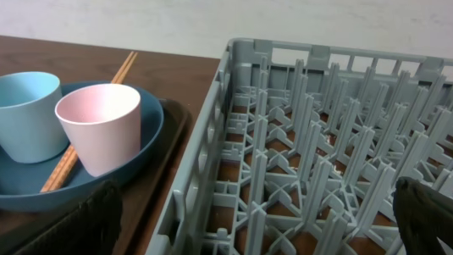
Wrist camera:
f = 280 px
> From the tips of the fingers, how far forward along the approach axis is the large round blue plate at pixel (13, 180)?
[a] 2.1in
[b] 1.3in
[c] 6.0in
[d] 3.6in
c
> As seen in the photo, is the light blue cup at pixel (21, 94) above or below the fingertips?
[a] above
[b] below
a
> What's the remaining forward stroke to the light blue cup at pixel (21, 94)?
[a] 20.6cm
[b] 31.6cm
a
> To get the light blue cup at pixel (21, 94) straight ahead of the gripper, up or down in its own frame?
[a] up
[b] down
b
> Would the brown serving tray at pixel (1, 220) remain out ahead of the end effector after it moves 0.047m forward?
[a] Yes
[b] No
a
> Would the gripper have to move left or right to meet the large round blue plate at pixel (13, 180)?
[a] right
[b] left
b
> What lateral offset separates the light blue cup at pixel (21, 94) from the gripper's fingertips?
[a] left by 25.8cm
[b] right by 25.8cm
a
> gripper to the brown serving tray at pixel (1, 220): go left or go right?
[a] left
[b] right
a
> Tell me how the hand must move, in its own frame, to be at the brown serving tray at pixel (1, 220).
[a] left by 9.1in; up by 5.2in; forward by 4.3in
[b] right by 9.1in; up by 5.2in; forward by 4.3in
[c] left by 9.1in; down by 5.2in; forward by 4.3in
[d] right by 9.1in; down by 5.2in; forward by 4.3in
c
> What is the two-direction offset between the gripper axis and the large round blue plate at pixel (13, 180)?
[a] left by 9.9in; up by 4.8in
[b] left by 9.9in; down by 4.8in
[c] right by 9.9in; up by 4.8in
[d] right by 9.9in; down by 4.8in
b
